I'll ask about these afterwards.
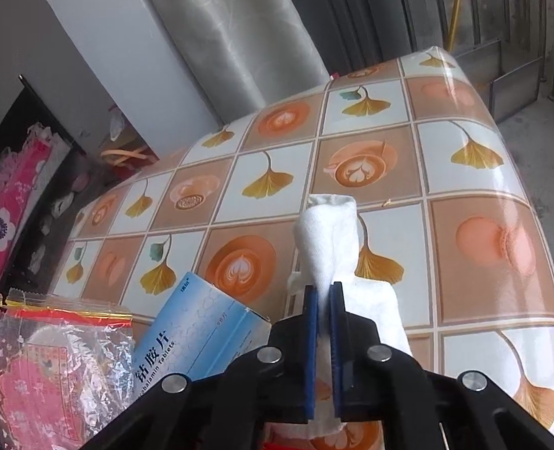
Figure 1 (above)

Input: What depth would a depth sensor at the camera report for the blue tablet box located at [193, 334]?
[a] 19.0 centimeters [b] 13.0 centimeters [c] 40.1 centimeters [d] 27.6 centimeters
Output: a
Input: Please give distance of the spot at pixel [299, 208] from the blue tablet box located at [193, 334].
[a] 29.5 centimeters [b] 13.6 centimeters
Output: b
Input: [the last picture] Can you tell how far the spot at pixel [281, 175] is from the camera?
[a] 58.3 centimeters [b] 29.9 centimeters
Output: b
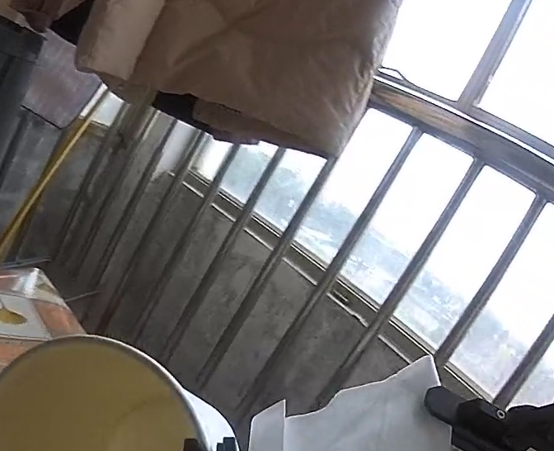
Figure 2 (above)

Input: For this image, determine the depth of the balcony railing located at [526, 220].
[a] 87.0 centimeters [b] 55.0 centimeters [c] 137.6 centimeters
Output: a
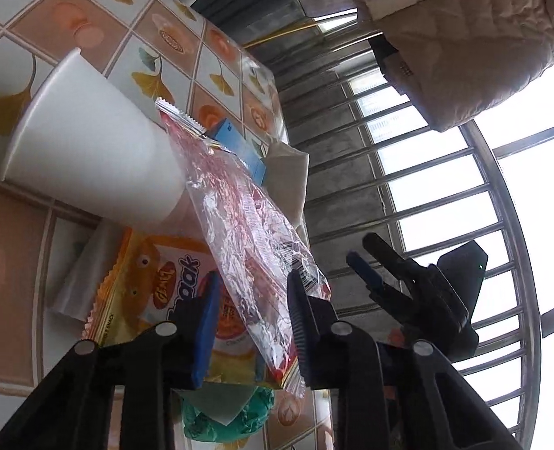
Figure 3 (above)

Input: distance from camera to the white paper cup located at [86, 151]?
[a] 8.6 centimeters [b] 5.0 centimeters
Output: a
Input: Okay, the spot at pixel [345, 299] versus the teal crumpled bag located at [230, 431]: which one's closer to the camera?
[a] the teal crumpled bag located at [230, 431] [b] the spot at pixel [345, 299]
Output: a
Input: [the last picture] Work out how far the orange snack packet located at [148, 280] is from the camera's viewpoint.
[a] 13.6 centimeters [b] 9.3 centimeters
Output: a
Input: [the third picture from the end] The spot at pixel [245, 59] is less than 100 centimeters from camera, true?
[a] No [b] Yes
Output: b
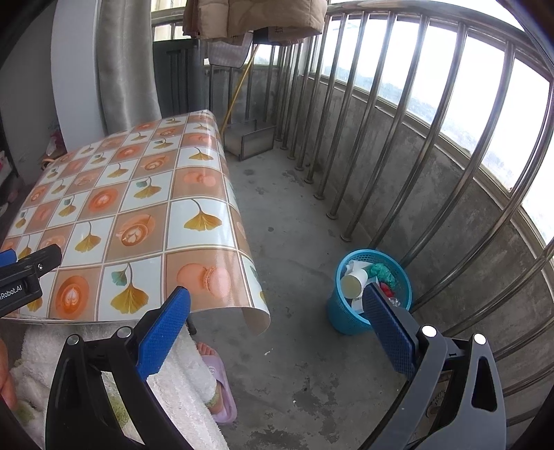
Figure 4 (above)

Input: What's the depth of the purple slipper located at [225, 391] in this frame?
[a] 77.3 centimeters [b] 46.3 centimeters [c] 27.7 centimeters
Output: b
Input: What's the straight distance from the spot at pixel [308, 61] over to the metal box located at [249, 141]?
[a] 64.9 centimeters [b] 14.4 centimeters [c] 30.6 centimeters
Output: a
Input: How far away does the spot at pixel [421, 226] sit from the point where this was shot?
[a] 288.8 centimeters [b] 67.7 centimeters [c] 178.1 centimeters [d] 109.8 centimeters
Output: b
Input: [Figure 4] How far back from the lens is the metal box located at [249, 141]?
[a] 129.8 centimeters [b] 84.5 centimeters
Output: a
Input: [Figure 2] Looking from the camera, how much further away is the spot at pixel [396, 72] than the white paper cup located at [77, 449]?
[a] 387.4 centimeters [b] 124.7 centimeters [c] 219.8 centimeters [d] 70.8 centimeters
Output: b
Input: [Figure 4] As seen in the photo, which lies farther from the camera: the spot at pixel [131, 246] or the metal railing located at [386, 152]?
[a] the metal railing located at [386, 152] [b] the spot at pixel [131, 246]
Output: a
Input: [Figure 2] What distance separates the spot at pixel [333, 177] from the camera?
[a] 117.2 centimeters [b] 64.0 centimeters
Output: a
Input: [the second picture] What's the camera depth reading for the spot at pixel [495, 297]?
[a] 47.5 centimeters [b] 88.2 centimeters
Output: b
